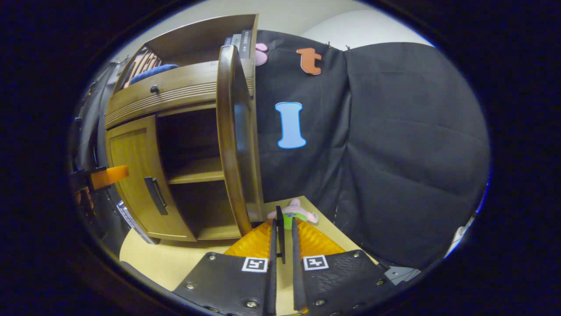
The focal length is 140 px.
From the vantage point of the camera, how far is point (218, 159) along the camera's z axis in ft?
1.454

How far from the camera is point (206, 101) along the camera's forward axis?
242mm

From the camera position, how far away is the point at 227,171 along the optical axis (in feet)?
0.377

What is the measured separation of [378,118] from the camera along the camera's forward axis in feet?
1.791

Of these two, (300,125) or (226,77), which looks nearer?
(226,77)

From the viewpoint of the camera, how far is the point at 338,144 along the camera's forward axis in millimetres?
771

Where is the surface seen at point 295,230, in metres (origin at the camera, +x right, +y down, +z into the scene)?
(0.012, 0.068, 0.108)

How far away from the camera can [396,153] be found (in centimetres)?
48.1

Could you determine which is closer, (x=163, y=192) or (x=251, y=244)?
(x=251, y=244)

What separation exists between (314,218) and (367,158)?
46.4 cm

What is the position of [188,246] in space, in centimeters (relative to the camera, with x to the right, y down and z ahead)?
(-34.5, 36.1, 34.3)

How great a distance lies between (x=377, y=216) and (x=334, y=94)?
81.1 cm

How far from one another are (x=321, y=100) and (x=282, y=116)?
24.9 centimetres

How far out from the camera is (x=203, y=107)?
244 millimetres

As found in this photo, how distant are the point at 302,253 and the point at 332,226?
0.486 metres

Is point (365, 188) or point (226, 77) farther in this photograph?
point (365, 188)

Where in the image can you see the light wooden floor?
(166, 259)

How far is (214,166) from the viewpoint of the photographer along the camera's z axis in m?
0.374
